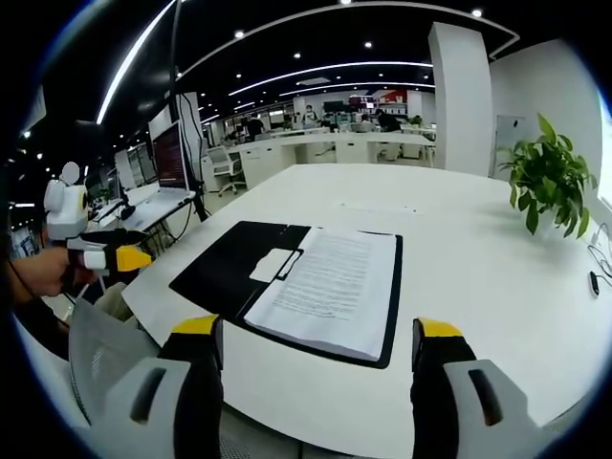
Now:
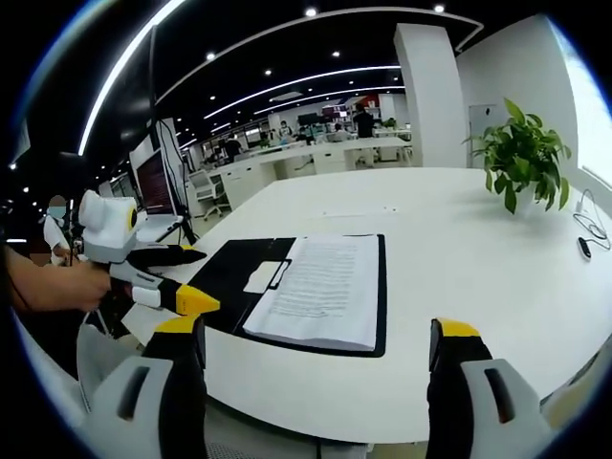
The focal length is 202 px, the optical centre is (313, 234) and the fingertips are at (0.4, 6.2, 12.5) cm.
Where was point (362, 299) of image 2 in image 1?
[372, 304]
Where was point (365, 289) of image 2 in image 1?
[376, 293]
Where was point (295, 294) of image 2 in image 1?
[303, 288]
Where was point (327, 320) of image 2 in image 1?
[333, 322]
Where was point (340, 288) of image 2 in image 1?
[351, 288]
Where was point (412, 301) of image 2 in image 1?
[423, 313]
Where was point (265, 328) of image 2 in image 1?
[267, 322]
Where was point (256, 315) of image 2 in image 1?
[260, 306]
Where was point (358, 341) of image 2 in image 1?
[363, 348]
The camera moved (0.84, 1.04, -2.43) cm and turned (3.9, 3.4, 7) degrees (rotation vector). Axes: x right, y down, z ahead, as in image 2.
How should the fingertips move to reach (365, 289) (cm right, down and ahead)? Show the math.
In image 1: (376, 293)
Lens distortion: too large to triangulate
Depth by eye ≈ 33.5 cm
Right of the camera ≈ 9.0 cm
Down from the camera ≈ 9.4 cm
From the fingertips = (right, down, depth) - fingertips = (9.0, 9.4, 33.5) - (0.4, 6.2, 12.5) = (8.6, 3.2, 21.0) cm
Would the fingertips close on that exact spot? no
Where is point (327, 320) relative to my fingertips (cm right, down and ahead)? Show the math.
In image 1: (333, 322)
Lens distortion: small
Without the rotation = (333, 322) rotated by (-3.9, -3.4, -7) degrees = (333, 336)
Shift in y = 336 - 320 = 16 px
Pixels from centre = 336 - 234 = 102 px
Depth = (focal length × move down - pixels from centre × move ahead) / shift = (202 × 1.04 - 102 × (-2.43)) / 16 = (210.08 - (-247.86)) / 16 = 457.94 / 16 = 28.6 cm
Right of the camera ≈ 2.0 cm
Down from the camera ≈ 13.0 cm
From the fingertips = (right, down, depth) - fingertips = (2.0, 13.0, 28.6) - (0.4, 6.2, 12.5) = (1.6, 6.8, 16.1) cm
Would the fingertips close on that exact spot? no
